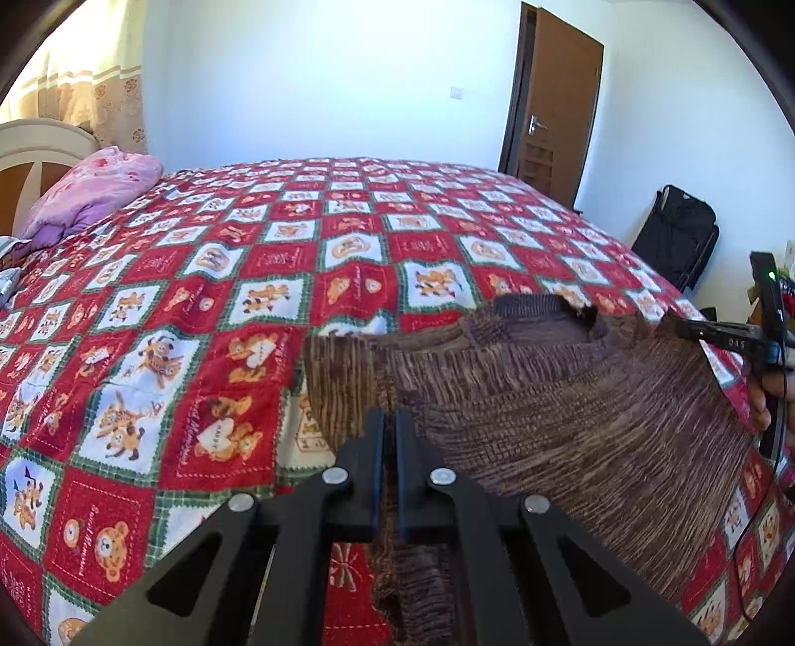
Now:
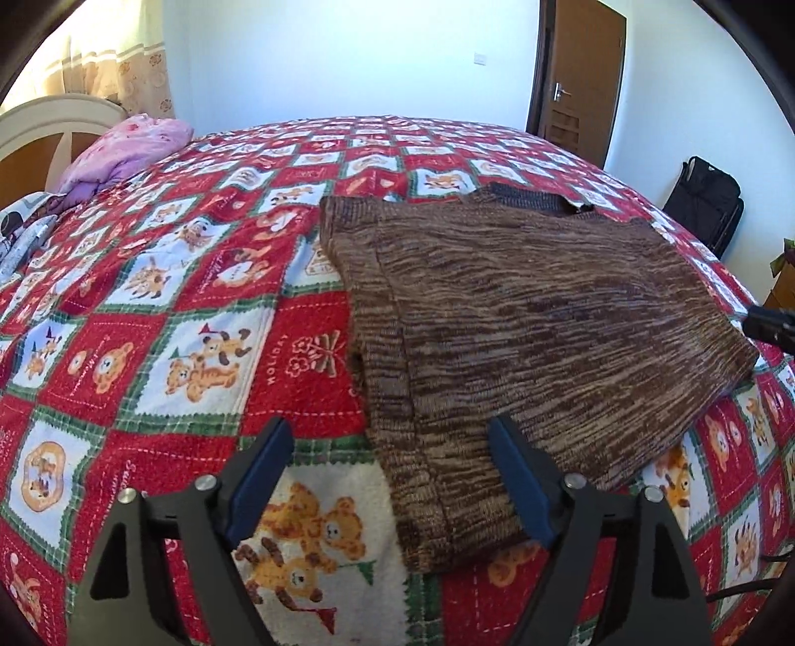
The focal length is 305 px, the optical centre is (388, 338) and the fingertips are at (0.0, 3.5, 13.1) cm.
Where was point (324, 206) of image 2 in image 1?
[309, 350]
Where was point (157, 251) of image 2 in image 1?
[122, 384]
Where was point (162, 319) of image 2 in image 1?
[149, 498]
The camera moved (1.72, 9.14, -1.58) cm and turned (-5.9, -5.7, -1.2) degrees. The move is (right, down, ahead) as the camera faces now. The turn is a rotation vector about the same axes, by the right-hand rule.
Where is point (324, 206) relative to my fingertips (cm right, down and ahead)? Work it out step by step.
Same point in image 1: (309, 350)
Lens distortion: too large to triangulate
Depth by eye ~ 23.0 cm
Right of the camera ~ -5.3 cm
Down from the camera ~ -10.8 cm
From the fingertips = (right, down, depth) - fingertips = (-5.3, -10.8, 23.0) - (0.0, 3.5, 13.1) = (-5.3, -14.3, 9.9) cm
Between the fingers? no
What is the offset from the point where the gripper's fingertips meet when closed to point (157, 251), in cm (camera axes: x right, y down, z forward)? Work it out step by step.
Same point in image 1: (122, 384)
Lens distortion: too large to triangulate
Depth by eye ~ 21.5 cm
Right of the camera ~ -21.6 cm
Down from the camera ~ -8.1 cm
From the fingertips = (right, down, depth) - fingertips = (-21.6, -8.1, 21.5) - (0.0, 3.5, 13.1) = (-21.6, -11.6, 8.4) cm
Between the fingers? no
